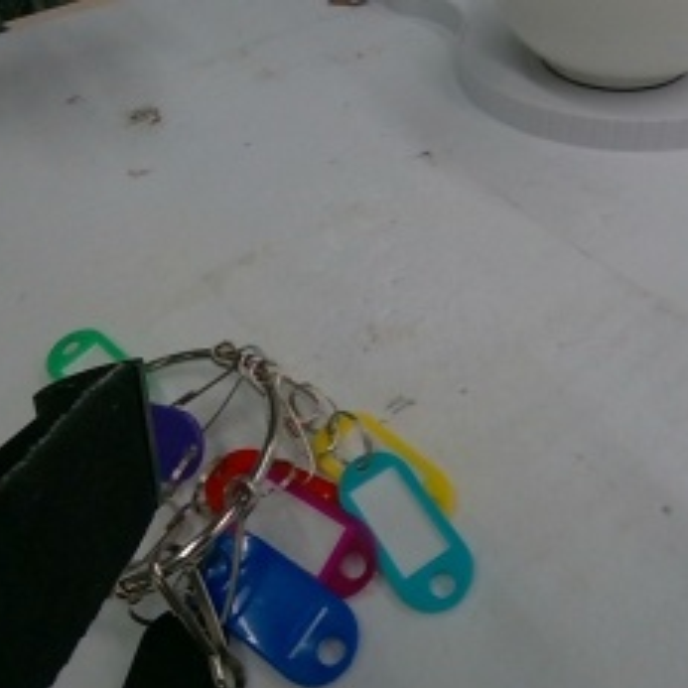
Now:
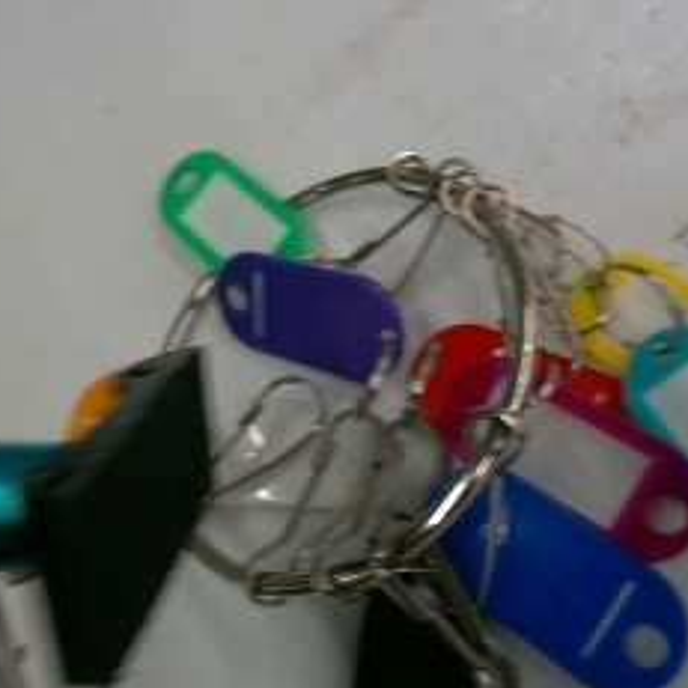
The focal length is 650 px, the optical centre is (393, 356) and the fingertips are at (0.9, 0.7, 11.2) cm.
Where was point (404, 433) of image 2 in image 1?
[194, 514]
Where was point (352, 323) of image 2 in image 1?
[167, 438]
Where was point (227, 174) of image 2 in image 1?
[102, 345]
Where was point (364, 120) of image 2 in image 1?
[205, 321]
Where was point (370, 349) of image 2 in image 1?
[178, 454]
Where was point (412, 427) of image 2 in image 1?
[200, 512]
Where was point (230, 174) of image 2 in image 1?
[104, 345]
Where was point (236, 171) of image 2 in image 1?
[109, 344]
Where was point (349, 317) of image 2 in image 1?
[166, 434]
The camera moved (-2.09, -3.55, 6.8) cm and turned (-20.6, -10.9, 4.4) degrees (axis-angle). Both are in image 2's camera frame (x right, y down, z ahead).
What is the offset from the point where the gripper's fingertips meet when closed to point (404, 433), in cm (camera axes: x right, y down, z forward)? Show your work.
Same point in image 1: (194, 514)
Lens distortion: small
With the camera's turn undone = (194, 514) rotated by (20.6, 10.9, -4.4) degrees = (330, 284)
Shift in y = 284 − 433 = -149 px
Pixels from centre = 284 − 356 = -72 px
Depth = (focal length × move down − pixels from centre × move ahead) / shift = (650 × (-3.55) − (-72) × 6.8) / (-149) = (-2307.5 − (-489.6)) / (-149) = -1817.9 / (-149) = 12.2 cm
Right of the camera = (x − centre x) × depth / focal length = (404 − 393) × 12.2 / 650 = 0.2 cm
Down from the camera = (y − centre y) × depth / focal length = (433 − 356) × 12.2 / 650 = 1.4 cm
Offset = (right, down, depth) − fingertips = (0.2, 1.4, 12.2) − (0.9, 0.7, 11.2) = (-0.7, 0.7, 1.0) cm
Would closing now pinch that exact spot? maybe
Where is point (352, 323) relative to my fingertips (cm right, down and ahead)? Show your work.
Same point in image 1: (167, 438)
Lens distortion: small
With the camera's turn undone = (167, 438) rotated by (20.6, 10.9, -4.4) degrees = (295, 214)
Shift in y = 214 − 323 = -109 px
Pixels from centre = 214 − 356 = -142 px
Depth = (focal length × move down − pixels from centre × move ahead) / shift = (650 × (-3.55) − (-142) × 6.8) / (-109) = (-2307.5 − (-965.6)) / (-109) = -1341.9 / (-109) = 12.3 cm
Right of the camera = (x − centre x) × depth / focal length = (352 − 393) × 12.3 / 650 = -0.8 cm
Down from the camera = (y − centre y) × depth / focal length = (323 − 356) × 12.3 / 650 = -0.6 cm
Offset = (right, down, depth) − fingertips = (-0.8, -0.6, 12.3) − (0.9, 0.7, 11.2) = (-1.7, -1.3, 1.1) cm
Would closing now pinch that exact spot? maybe
